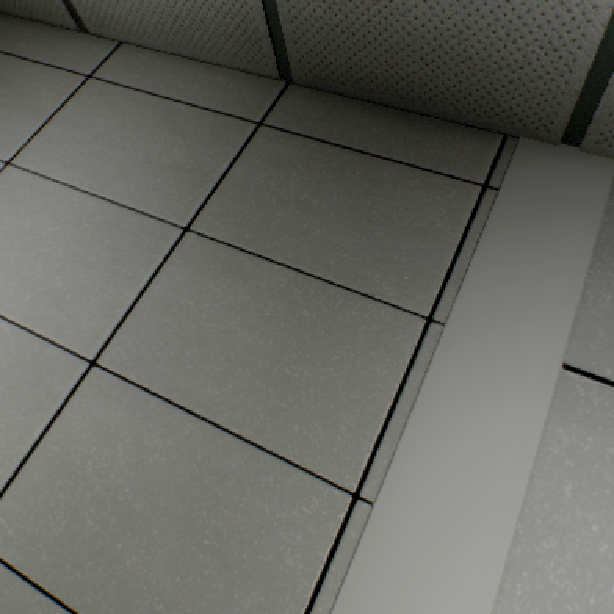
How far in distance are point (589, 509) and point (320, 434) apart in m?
0.63

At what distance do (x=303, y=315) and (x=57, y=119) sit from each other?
1.32 m

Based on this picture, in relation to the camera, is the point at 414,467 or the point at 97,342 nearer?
the point at 414,467

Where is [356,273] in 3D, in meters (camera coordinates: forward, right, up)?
(1.45, 0.15, 0.10)

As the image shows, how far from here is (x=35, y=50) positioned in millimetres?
2159

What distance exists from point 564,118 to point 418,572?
4.17ft

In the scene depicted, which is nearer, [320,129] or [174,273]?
[174,273]

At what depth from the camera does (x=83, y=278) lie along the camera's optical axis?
62.6 inches

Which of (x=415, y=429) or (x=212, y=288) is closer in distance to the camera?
(x=415, y=429)

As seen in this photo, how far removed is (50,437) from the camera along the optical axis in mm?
1380

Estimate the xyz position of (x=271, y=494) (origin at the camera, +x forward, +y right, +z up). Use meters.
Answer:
(1.23, -0.08, -0.44)

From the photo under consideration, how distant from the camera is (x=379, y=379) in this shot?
130 cm

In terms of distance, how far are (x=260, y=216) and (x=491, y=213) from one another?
0.70m

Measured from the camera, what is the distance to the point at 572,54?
1234mm

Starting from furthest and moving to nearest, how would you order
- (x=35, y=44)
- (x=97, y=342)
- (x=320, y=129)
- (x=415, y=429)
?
(x=35, y=44) → (x=320, y=129) → (x=97, y=342) → (x=415, y=429)

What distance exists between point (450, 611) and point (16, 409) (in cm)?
120

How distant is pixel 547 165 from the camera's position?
58.2 inches

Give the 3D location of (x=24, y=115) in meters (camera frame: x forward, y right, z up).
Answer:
(1.98, -1.11, 0.76)

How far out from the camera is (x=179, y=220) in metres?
1.63

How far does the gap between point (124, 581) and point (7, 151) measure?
1.57 meters

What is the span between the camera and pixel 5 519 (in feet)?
4.29

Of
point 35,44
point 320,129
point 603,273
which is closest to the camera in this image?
point 603,273

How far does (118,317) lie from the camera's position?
1.51 m
